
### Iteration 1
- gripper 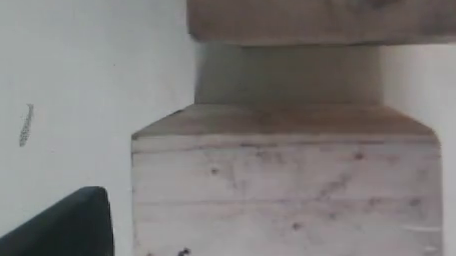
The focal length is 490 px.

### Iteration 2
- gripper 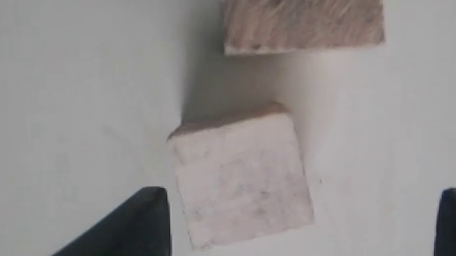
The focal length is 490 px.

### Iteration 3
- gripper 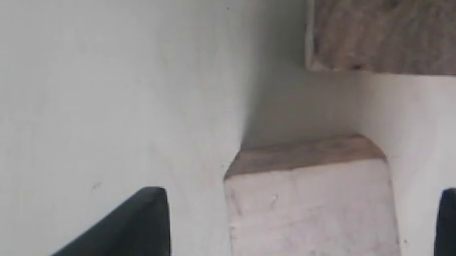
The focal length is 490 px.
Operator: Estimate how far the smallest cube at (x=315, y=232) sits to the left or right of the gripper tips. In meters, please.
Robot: 0.003m right
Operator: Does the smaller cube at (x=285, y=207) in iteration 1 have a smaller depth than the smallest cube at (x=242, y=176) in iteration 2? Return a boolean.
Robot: true
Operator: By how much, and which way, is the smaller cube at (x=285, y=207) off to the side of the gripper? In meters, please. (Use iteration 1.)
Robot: 0.003m left
